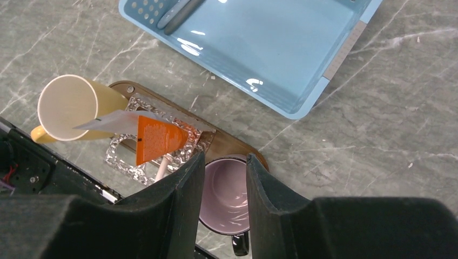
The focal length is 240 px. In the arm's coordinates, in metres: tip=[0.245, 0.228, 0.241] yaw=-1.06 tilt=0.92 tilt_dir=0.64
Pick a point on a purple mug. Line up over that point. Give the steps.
Purple mug: pixel (227, 191)
Going straight down, the gripper lands at: (254, 145)
Error right in the picture ≈ -0.038 m
Error up in the picture ≈ -0.069 m
Picture right, in the arm's axes = (cos(yaw), sin(yaw)) = (cos(-1.06), sin(-1.06)) = (0.489, -0.872)
Picture up, in the arm's axes = (-sin(yaw), cos(yaw)) = (0.872, 0.489)
Move = error right × picture right + error up × picture up = -0.038 × (0.489, -0.872) + (-0.069) × (0.872, 0.489) = (-0.079, -0.001) m
Goal = tip + move = (0.245, 0.228) + (-0.079, -0.001) = (0.166, 0.227) m
Length of the move = √((-0.079)² + (-0.001)²) = 0.079 m
Already lined up (within 0.02 m)? 0.079 ≥ 0.02, so no
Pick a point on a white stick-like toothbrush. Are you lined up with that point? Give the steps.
White stick-like toothbrush: pixel (161, 170)
Going straight down, the gripper lands at: (254, 145)
Error right in the picture ≈ -0.104 m
Error up in the picture ≈ -0.029 m
Picture right, in the arm's axes = (cos(yaw), sin(yaw)) = (cos(-1.06), sin(-1.06)) = (0.489, -0.872)
Picture up, in the arm's axes = (-sin(yaw), cos(yaw)) = (0.872, 0.489)
Move = error right × picture right + error up × picture up = -0.104 × (0.489, -0.872) + (-0.029) × (0.872, 0.489) = (-0.076, 0.077) m
Goal = tip + move = (0.245, 0.228) + (-0.076, 0.077) = (0.169, 0.305) m
Length of the move = √((-0.076)² + 0.077²) = 0.108 m
Lined up (within 0.02 m)? 0.108 ≥ 0.02, so no
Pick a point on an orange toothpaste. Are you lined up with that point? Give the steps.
Orange toothpaste: pixel (157, 139)
Going straight down, the gripper lands at: (254, 145)
Error right in the picture ≈ -0.085 m
Error up in the picture ≈ 0.010 m
Picture right, in the arm's axes = (cos(yaw), sin(yaw)) = (cos(-1.06), sin(-1.06)) = (0.489, -0.872)
Picture up, in the arm's axes = (-sin(yaw), cos(yaw)) = (0.872, 0.489)
Move = error right × picture right + error up × picture up = -0.085 × (0.489, -0.872) + 0.010 × (0.872, 0.489) = (-0.033, 0.079) m
Goal = tip + move = (0.245, 0.228) + (-0.033, 0.079) = (0.212, 0.307) m
Length of the move = √((-0.033)² + 0.079²) = 0.086 m
Lined up (within 0.02 m)? 0.086 ≥ 0.02, so no
